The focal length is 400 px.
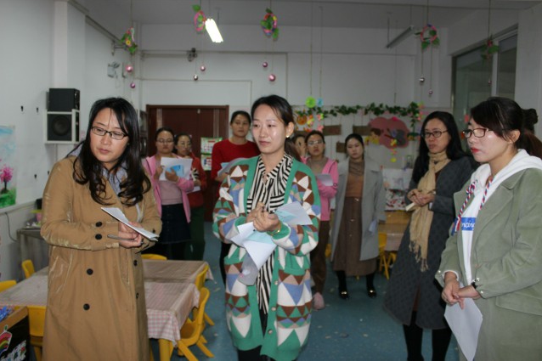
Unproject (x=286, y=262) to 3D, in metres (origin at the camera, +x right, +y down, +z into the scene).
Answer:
(0.06, 0.33, 1.59)

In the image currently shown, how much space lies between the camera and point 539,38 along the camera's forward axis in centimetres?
501

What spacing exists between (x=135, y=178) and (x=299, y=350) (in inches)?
38.4

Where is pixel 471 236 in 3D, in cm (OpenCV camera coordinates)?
(81, 23, 162)

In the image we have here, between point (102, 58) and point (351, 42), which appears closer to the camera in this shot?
point (102, 58)

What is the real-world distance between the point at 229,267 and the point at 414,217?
1.34m

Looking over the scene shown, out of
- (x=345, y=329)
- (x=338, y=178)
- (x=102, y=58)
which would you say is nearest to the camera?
(x=345, y=329)

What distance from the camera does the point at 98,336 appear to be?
5.01ft

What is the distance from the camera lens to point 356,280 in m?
4.96

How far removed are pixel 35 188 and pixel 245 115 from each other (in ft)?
8.50

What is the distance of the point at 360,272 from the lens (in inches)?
165

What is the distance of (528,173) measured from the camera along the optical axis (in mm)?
1478

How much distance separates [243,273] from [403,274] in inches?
48.8

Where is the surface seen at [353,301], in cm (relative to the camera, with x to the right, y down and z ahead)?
(87, 127, 421)

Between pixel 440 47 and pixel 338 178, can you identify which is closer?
pixel 338 178

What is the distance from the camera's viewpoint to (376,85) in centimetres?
804

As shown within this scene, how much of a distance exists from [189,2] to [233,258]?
599 centimetres

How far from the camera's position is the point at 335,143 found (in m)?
7.93

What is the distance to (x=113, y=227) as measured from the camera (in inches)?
58.1

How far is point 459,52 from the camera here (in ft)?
23.8

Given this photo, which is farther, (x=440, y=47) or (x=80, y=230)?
(x=440, y=47)

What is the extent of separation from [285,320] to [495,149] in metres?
1.08

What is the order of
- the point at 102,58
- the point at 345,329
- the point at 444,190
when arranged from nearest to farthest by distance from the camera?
1. the point at 444,190
2. the point at 345,329
3. the point at 102,58
